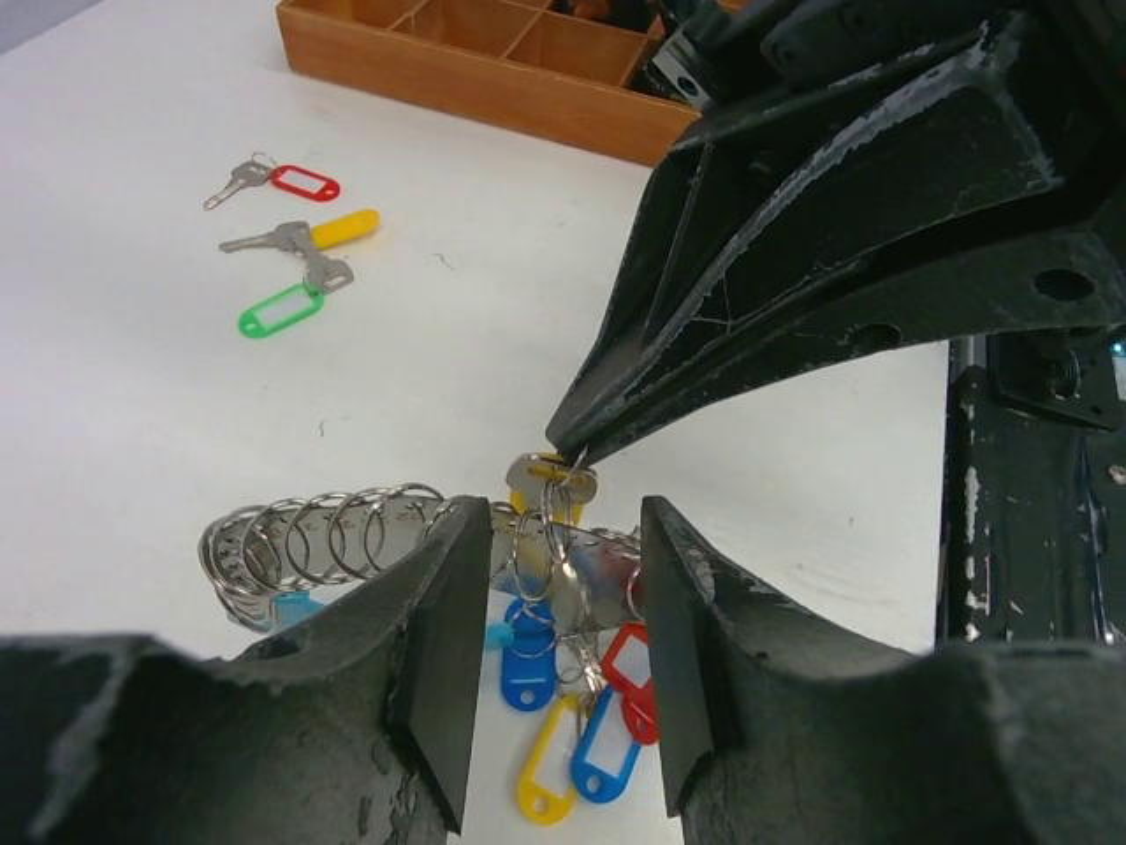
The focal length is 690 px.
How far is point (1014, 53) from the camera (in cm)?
8.3
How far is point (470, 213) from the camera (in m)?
0.444
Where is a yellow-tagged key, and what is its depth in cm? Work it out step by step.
Pixel: (342, 229)
Edge pixels: (314, 239), (379, 217)
Size in the image = √((379 − 314)² + (239 − 217)²) = 69 px
True size ≈ 4.1 cm
Depth = focal length × true size ÷ size in the image = 690 × 4.1 ÷ 69 = 41.0 cm
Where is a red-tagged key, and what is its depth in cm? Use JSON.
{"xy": [287, 176], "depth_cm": 44.7}
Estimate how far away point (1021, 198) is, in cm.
10.1
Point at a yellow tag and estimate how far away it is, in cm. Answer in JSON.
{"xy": [546, 791], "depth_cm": 25.4}
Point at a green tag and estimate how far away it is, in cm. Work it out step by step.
Pixel: (299, 300)
Edge pixels: (242, 330), (319, 291)
Size in the image = √((319 − 242)² + (330 − 291)²) = 86 px
True size ≈ 4.6 cm
Depth = focal length × true size ÷ size in the image = 690 × 4.6 ÷ 86 = 36.9 cm
